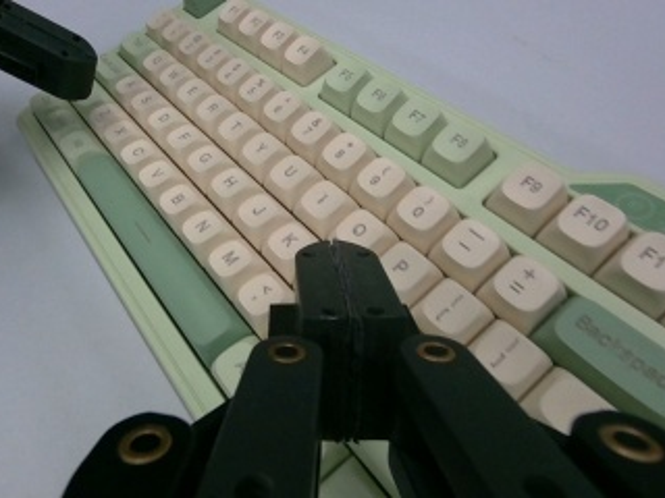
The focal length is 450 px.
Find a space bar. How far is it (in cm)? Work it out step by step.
Location: (210, 326)
Opposite edges: (139, 267), (175, 239)
Apparent size = sqrt((175 - 139)**2 + (267 - 239)**2) = 46 px
Actual size ~ 1.6 cm
Depth = focal length * actual size / apparent size = 450 * 1.6 / 46 = 15.7 cm
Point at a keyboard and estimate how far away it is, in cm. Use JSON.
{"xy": [248, 146], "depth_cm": 18.1}
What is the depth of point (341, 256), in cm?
9.7
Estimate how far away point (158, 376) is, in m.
0.167
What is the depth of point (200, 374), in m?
0.140
